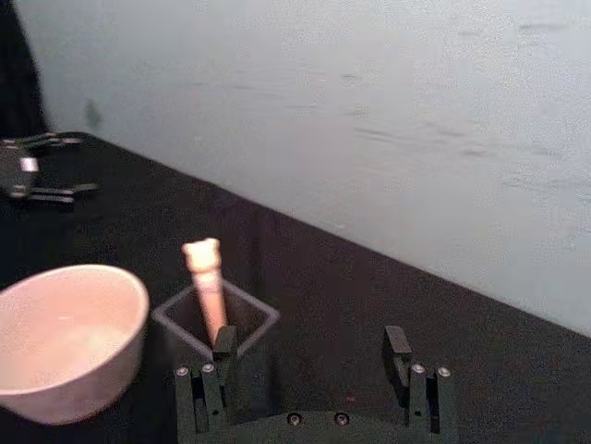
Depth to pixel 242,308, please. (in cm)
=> ~25.0 centimetres
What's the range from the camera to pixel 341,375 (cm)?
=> ~34.2 centimetres
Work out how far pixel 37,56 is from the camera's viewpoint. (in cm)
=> ~83.7 centimetres
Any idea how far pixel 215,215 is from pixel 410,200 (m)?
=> ~0.287 metres
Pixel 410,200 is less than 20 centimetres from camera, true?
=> no
